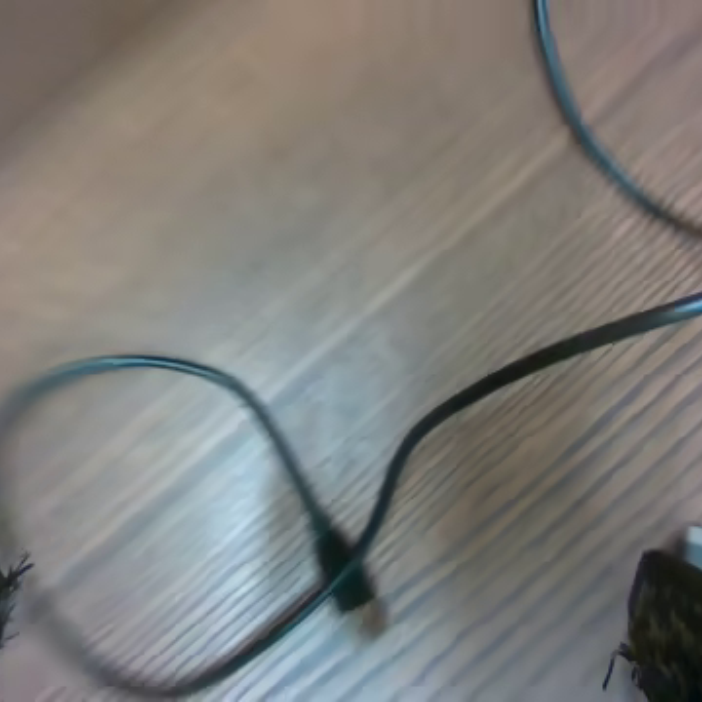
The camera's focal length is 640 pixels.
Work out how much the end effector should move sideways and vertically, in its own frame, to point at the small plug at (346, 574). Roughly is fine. Right by 1 cm / down by 10 cm.
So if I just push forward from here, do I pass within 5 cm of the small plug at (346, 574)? No.
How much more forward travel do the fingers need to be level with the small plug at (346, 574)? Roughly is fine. 10 cm.
